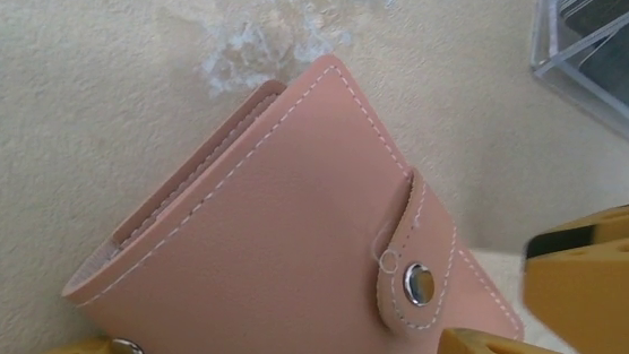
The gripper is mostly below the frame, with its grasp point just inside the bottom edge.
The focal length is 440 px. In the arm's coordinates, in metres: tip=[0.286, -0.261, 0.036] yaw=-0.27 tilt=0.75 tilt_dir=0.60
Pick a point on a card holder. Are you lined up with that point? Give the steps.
Card holder: at (291, 261)
Going straight down, the gripper lands at: (277, 351)
Gap right in the picture ≈ -0.001 m
Gap up in the picture ≈ 0.019 m
Picture right, in the arm's axes = (cos(yaw), sin(yaw)) = (cos(-0.27), sin(-0.27)) = (0.964, -0.267)
Picture up, in the arm's axes = (-sin(yaw), cos(yaw)) = (0.267, 0.964)
Move = gap right × picture right + gap up × picture up = -0.001 × (0.964, -0.267) + 0.019 × (0.267, 0.964) = (0.004, 0.019) m
Target = tip + move = (0.286, -0.261) + (0.004, 0.019) = (0.290, -0.242) m
Length of the move = √(0.004² + 0.019²) = 0.019 m
Lined up (within 0.02 m)? 0.019 < 0.02, so yes
